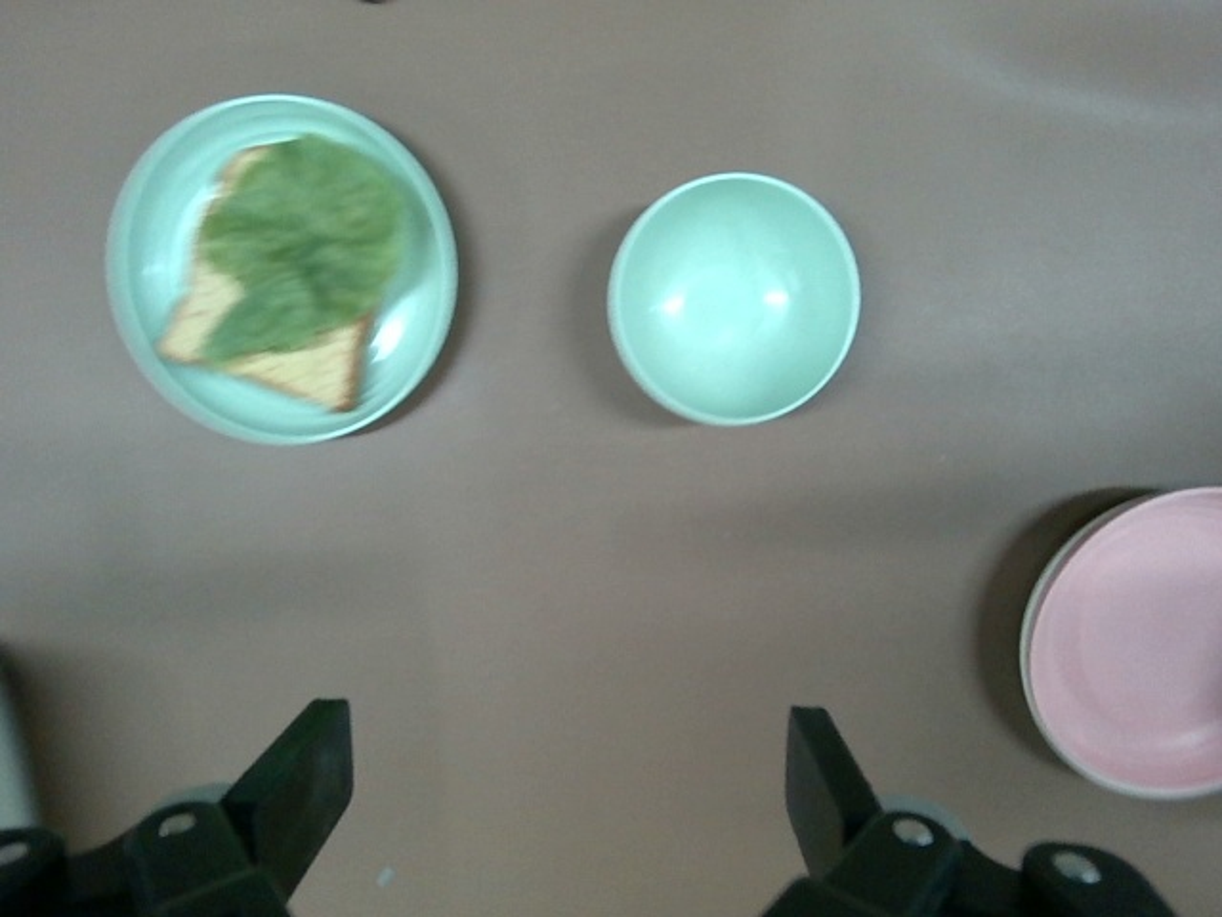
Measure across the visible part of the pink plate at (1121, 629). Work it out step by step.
Physical size ≈ 17.8 cm
Opposite edges: (1121, 507), (1121, 789)
Apparent size = 789 − 507 = 282 px
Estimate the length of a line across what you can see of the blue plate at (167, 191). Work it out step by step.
Physical size ≈ 20.0 cm
Opposite edges: (281, 96), (281, 442)
Apparent size = 442 − 96 = 346 px
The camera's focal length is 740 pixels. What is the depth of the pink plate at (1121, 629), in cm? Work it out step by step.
Distance from the camera = focal length × physical size / apparent size = 740 × 17.8 / 282 = 46.7 cm
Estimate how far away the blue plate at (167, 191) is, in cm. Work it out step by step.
Distance from the camera = focal length × physical size / apparent size = 740 × 20.0 / 346 = 42.8 cm
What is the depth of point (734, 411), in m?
0.423
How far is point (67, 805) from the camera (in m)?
0.491
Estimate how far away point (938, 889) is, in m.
0.095
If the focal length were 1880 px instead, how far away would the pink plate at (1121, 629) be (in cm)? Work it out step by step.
Distance from the camera = focal length × physical size / apparent size = 1880 × 17.8 / 282 = 118.7 cm
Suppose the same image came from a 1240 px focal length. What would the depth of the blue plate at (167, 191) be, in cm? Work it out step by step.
Distance from the camera = focal length × physical size / apparent size = 1240 × 20.0 / 346 = 71.7 cm
